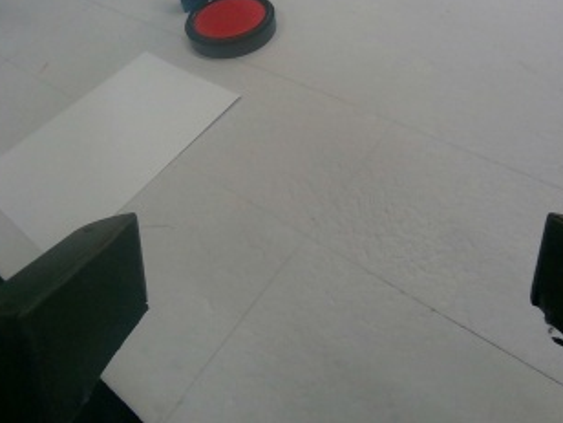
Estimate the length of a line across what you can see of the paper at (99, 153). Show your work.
True size ≈ 14.6 cm
Edge pixels: (12, 217), (202, 80)
Apparent size = √((202 − 12)² + (217 − 80)²) = 234 px
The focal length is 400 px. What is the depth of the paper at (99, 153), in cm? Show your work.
Depth = focal length × true size ÷ apparent size = 400 × 14.6 ÷ 234 = 25.0 cm
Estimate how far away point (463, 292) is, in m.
0.178
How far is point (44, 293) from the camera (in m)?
0.062
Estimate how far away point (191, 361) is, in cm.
17.5
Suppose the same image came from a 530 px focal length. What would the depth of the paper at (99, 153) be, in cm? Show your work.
Depth = focal length × true size ÷ apparent size = 530 × 14.6 ÷ 234 = 33.1 cm
